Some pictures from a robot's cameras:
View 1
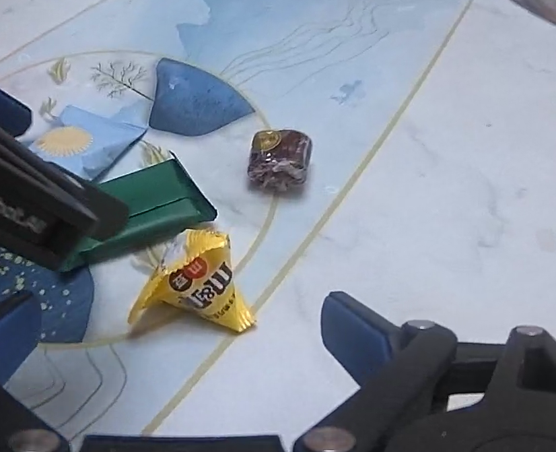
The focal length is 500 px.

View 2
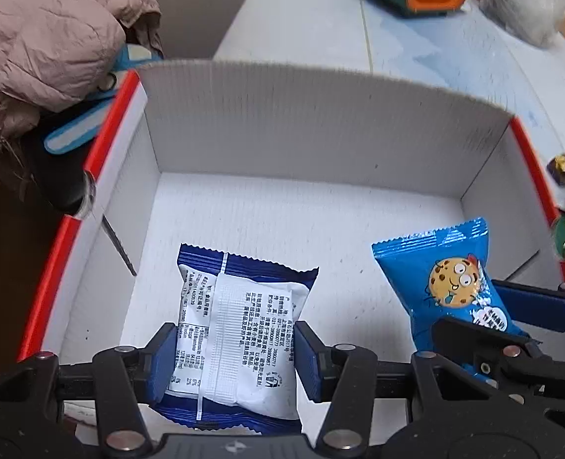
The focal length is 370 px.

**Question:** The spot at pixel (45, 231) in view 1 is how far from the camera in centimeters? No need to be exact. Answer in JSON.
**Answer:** {"value_cm": 14}

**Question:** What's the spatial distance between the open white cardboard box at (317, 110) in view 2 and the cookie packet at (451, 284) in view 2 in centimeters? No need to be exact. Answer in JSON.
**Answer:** {"value_cm": 15}

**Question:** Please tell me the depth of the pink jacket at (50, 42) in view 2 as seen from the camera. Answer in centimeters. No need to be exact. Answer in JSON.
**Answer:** {"value_cm": 59}

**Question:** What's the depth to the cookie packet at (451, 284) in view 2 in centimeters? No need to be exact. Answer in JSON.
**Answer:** {"value_cm": 16}

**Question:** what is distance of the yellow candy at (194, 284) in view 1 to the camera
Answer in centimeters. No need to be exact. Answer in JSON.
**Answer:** {"value_cm": 22}

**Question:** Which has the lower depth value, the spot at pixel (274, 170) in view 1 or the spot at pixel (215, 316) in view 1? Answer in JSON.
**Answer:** {"value": "spot at pixel (215, 316) in view 1"}

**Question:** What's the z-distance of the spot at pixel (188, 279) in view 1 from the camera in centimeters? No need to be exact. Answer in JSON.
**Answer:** {"value_cm": 21}

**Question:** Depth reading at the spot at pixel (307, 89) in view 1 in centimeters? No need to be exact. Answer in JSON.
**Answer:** {"value_cm": 36}

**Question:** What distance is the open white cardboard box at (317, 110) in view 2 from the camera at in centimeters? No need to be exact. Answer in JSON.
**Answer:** {"value_cm": 25}

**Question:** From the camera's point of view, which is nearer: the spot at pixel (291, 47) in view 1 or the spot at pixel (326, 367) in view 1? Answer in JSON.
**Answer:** {"value": "spot at pixel (326, 367) in view 1"}

